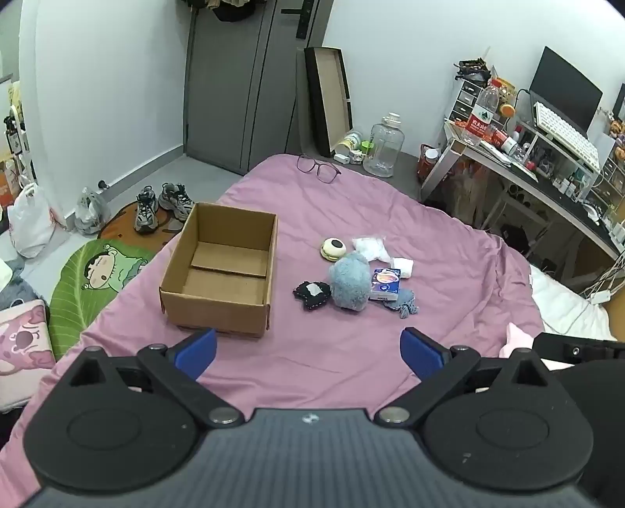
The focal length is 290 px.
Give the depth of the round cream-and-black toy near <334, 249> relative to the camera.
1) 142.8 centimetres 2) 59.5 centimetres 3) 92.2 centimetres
2)
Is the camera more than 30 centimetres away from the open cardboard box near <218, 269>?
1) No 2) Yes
2)
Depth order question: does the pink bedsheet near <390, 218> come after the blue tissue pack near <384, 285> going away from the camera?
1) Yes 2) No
1)
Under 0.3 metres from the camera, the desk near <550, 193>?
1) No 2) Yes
1)
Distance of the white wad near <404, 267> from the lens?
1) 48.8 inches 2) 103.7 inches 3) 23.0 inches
3)
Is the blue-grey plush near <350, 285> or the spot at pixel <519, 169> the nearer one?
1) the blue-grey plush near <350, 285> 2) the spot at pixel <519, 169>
1)
